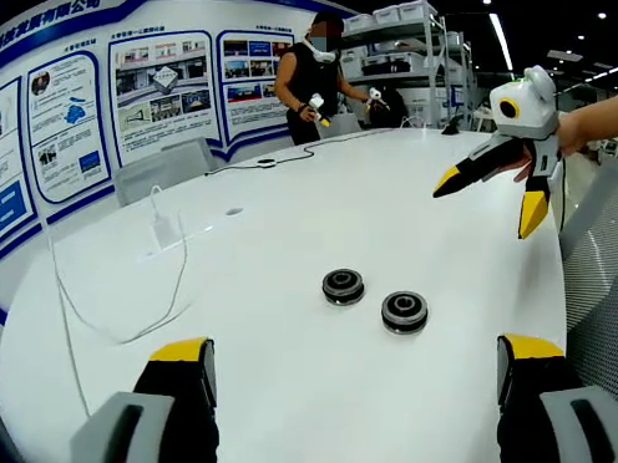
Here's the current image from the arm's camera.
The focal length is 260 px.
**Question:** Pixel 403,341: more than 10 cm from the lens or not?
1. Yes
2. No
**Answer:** 1

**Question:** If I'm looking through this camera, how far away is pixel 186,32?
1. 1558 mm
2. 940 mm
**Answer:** 1

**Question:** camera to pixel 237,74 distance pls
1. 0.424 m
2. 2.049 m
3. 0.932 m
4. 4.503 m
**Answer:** 2

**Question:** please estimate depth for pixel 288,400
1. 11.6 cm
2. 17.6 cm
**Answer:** 2

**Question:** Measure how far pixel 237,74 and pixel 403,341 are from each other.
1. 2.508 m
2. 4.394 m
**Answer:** 1

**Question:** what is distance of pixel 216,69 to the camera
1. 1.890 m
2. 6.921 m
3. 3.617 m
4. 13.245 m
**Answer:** 1

